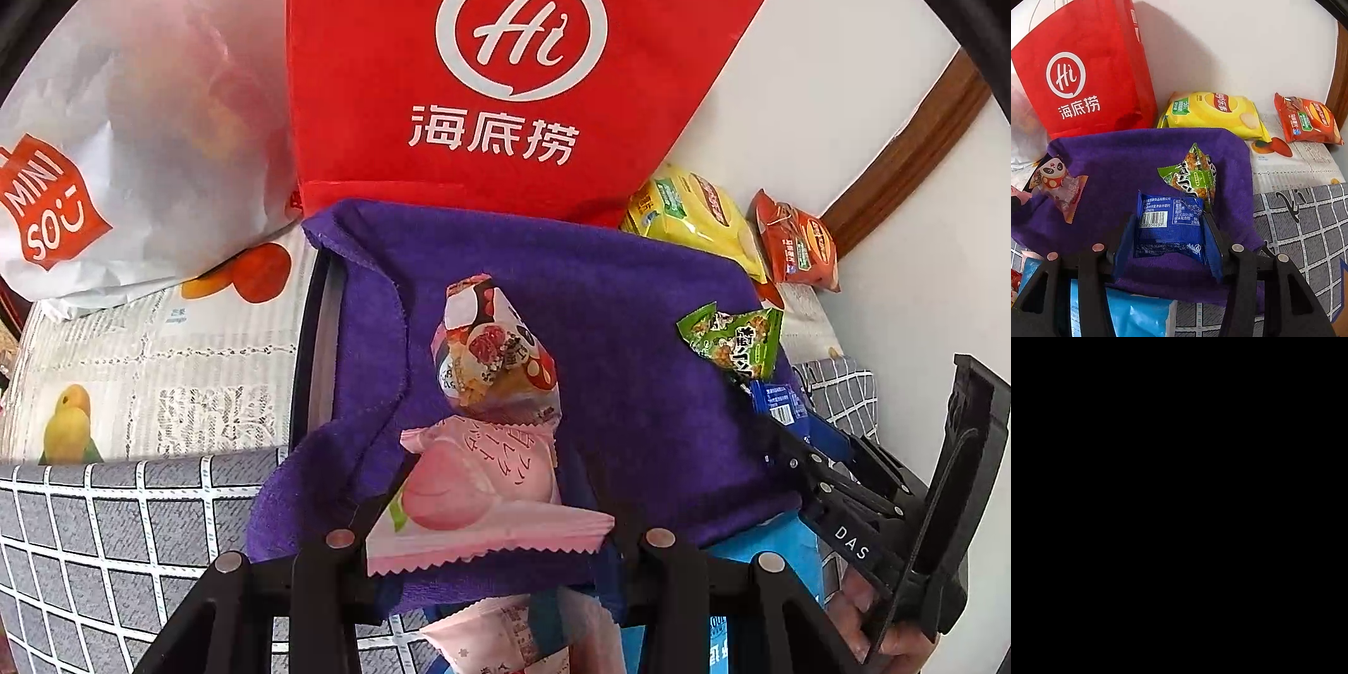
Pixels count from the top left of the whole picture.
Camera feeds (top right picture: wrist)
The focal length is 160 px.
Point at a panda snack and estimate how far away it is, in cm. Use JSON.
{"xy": [1057, 179], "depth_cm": 17.5}
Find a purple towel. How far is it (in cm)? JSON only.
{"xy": [1118, 161], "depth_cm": 24.1}
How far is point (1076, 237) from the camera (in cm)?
16.6
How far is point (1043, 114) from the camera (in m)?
0.226
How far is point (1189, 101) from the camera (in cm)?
25.0
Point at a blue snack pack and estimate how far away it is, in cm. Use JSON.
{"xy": [1170, 225], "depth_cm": 10.6}
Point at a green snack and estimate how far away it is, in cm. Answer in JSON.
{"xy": [1191, 174], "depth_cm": 15.7}
